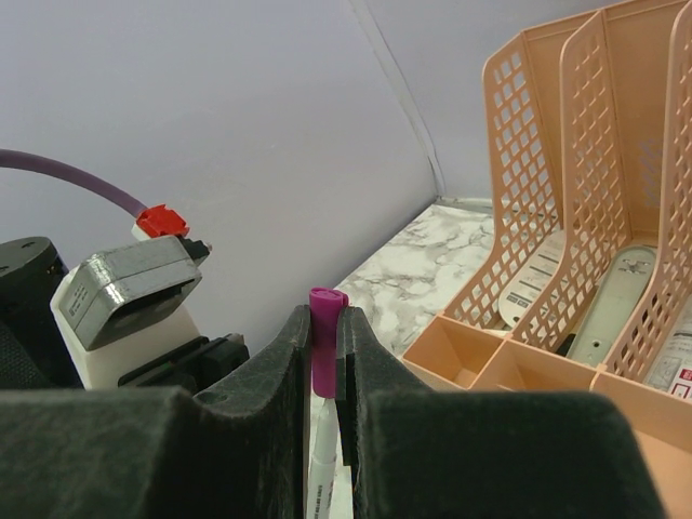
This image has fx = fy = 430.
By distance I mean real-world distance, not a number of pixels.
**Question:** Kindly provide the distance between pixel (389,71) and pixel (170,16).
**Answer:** ~0.353 meters

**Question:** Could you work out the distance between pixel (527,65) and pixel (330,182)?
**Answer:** ~0.361 meters

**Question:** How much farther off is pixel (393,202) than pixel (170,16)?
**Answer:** ~0.253 meters

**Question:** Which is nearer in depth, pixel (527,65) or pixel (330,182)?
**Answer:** Pixel (527,65)

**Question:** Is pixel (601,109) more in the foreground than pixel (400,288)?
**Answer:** Yes

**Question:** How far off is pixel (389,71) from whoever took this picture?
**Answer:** ~0.731 meters

